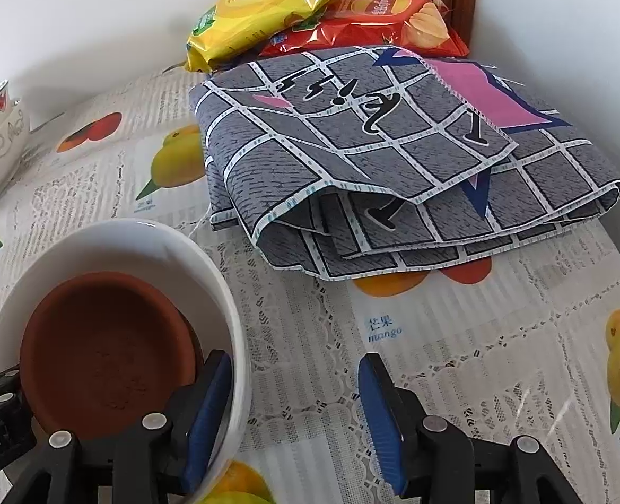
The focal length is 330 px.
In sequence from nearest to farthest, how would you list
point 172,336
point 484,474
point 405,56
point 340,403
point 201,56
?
point 484,474, point 172,336, point 340,403, point 405,56, point 201,56

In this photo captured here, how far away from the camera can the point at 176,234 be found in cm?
11.1

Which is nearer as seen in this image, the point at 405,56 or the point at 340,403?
the point at 340,403

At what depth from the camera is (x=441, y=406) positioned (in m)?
0.127

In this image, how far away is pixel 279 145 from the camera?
13.2cm

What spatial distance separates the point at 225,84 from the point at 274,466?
9.00 inches

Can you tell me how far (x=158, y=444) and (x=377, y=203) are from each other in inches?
5.62

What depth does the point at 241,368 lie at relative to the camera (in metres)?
0.087

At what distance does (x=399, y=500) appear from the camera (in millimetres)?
105

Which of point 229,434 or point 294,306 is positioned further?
point 294,306

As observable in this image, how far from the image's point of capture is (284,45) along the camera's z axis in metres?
0.286

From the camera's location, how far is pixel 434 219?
16.1cm

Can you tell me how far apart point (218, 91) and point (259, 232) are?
0.419ft

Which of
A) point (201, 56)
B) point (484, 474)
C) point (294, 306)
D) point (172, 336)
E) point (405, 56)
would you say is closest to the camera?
point (484, 474)

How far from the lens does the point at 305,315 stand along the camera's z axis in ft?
0.508

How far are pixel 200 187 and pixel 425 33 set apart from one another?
23.6cm

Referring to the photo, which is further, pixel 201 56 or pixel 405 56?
pixel 201 56

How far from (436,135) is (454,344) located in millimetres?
125

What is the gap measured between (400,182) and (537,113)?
14.8 centimetres

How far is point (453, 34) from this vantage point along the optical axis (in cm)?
23.1

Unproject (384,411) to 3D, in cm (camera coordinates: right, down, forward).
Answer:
(2.1, 4.3, 8.0)

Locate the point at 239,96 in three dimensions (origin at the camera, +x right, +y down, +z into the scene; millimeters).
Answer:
(-42, -97, 183)

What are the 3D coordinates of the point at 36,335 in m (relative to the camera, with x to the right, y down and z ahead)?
(-0.109, 0.031, 0.093)
